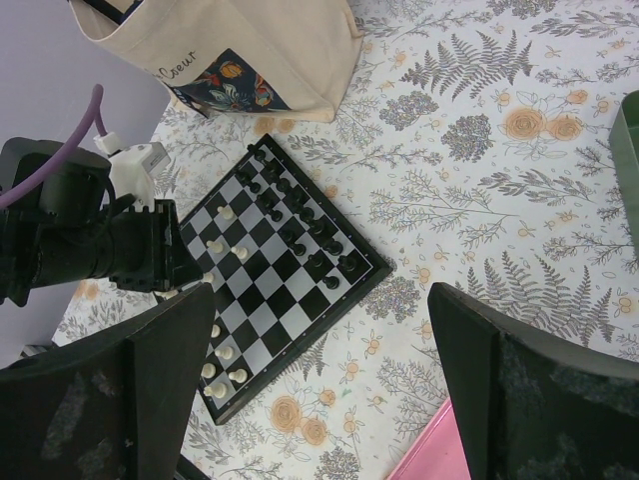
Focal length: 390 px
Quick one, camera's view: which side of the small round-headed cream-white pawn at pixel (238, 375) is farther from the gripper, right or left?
left

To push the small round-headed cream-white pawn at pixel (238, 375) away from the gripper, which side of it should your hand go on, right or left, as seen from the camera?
right

